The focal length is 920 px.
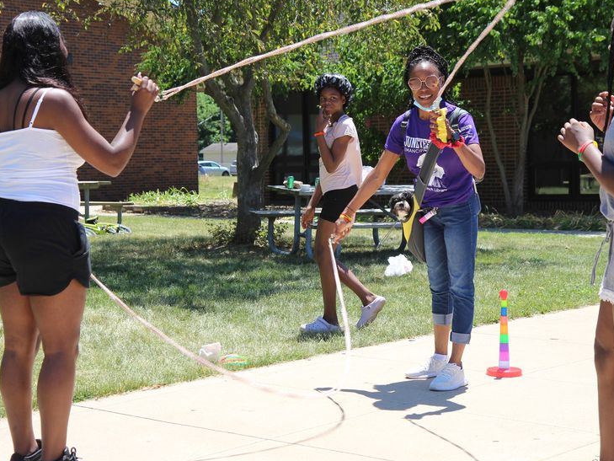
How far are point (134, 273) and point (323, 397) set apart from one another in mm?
6372

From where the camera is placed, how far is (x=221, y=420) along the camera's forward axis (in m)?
5.13

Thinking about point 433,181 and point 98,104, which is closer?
point 433,181

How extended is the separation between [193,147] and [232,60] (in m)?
14.3

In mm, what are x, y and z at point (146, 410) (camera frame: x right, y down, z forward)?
(-935, 1053, 5362)

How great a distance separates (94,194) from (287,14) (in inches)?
594

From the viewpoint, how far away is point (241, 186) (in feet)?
46.4

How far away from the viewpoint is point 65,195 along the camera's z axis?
3885 millimetres

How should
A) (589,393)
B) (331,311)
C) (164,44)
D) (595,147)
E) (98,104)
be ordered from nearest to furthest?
(595,147)
(589,393)
(331,311)
(164,44)
(98,104)

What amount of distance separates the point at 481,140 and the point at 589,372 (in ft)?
51.1

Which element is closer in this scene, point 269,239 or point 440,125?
point 440,125

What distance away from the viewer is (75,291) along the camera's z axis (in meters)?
3.90

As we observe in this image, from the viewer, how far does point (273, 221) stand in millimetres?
13518

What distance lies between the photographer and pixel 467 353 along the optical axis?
6.86m

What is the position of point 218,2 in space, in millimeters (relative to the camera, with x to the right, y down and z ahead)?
(-1147, -2949, 11883)

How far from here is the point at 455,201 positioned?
566 cm

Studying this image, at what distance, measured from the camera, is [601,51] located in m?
16.8

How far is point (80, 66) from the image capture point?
25.4 meters

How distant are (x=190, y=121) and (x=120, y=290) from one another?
18.7m

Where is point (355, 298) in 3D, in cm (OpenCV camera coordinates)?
(48, 68, 912)

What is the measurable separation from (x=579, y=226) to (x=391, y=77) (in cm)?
536

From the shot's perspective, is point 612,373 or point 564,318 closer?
point 612,373

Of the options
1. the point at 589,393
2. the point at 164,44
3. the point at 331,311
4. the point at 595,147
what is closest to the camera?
the point at 595,147
